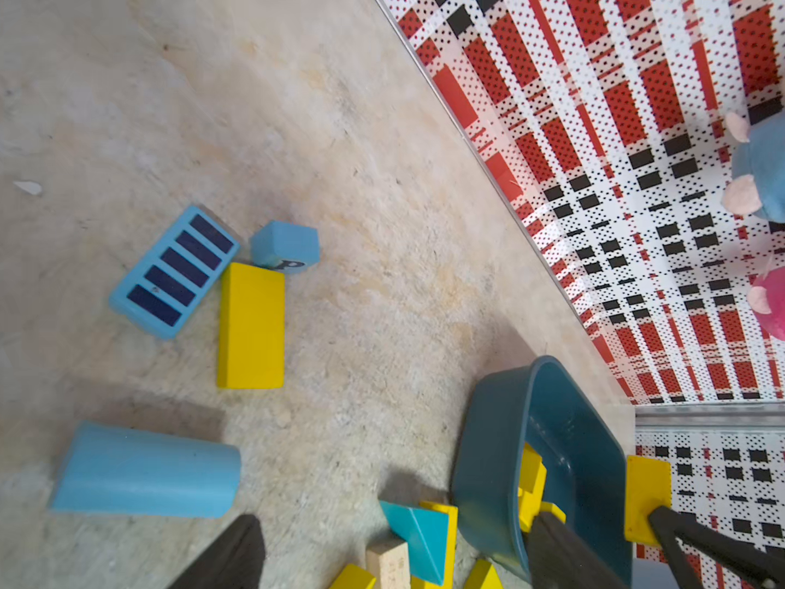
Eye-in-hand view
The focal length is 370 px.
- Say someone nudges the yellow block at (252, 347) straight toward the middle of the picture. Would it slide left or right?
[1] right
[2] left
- [1]
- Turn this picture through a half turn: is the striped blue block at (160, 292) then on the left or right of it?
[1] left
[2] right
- [2]
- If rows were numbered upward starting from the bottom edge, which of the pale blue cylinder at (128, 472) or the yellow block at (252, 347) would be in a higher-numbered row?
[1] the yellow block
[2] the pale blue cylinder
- [1]
